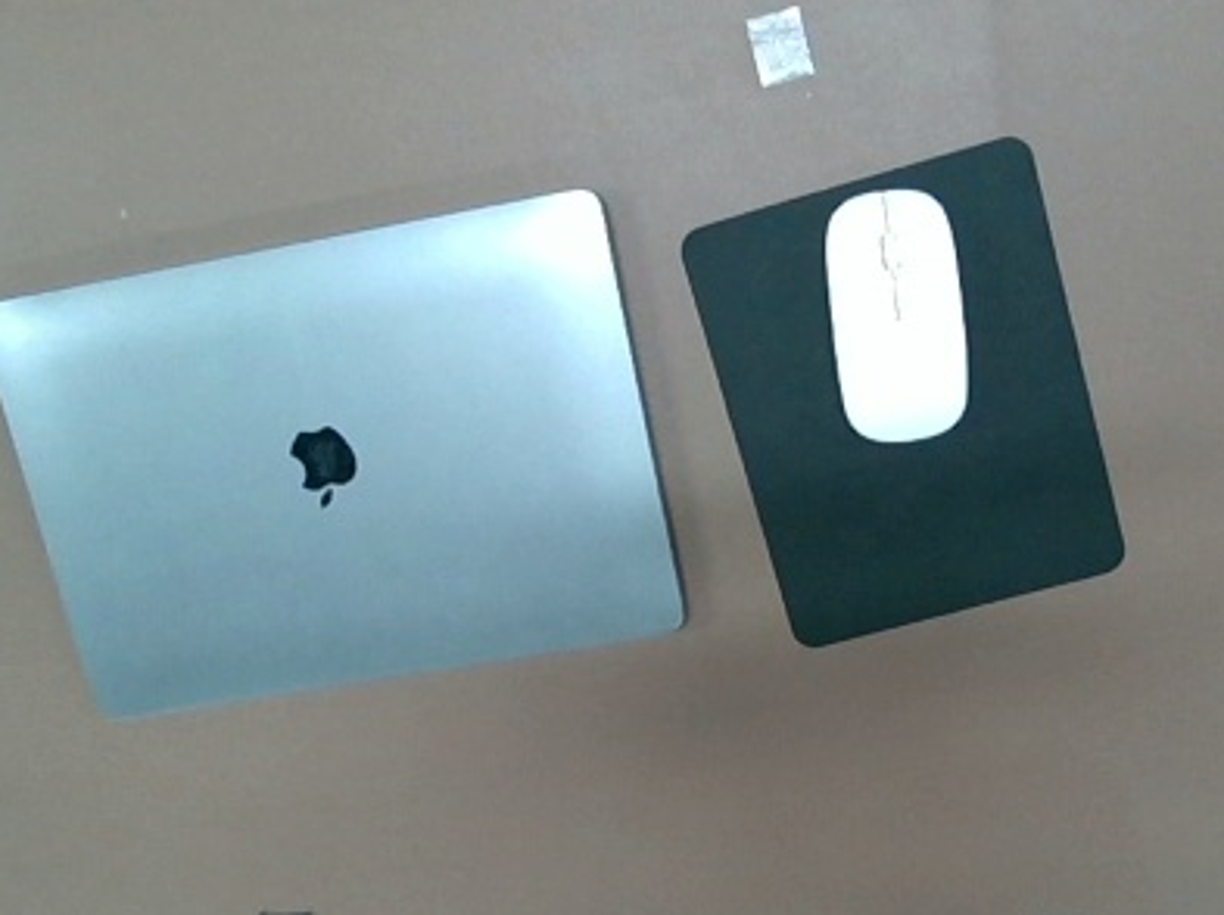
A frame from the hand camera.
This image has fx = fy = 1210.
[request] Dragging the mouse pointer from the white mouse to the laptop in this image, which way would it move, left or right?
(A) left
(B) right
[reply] A
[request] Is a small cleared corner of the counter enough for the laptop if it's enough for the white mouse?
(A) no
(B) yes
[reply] A
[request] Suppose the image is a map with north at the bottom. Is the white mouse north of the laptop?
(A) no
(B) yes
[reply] A
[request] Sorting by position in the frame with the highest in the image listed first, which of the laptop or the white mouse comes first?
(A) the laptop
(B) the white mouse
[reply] B
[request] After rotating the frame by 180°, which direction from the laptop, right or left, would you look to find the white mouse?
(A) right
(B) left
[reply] B
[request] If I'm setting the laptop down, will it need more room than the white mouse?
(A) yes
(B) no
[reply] A
